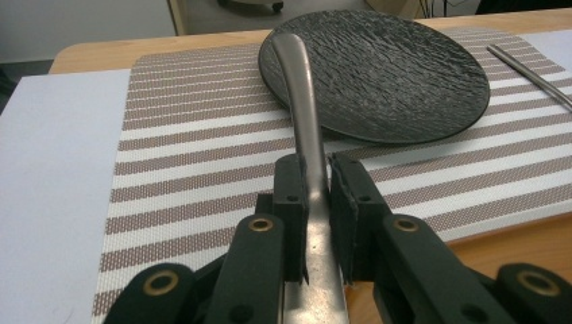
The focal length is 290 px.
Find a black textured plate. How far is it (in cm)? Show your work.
Location: (402, 83)
Endpoints: (260, 48), (487, 105)
Apparent size = sqrt((487 - 260)^2 + (105 - 48)^2) = 234 px
Real size: about 20.0 cm
Depth = focal length * real size / apparent size = 290 * 20.0 / 234 = 24.8 cm
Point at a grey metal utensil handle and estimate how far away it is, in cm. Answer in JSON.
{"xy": [315, 301], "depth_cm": 8.0}
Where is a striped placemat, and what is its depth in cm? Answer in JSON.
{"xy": [483, 180], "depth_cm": 21.5}
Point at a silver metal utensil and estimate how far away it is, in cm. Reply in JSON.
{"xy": [499, 53], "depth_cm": 32.8}
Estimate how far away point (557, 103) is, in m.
0.280
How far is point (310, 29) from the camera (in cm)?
31.1
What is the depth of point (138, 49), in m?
0.343
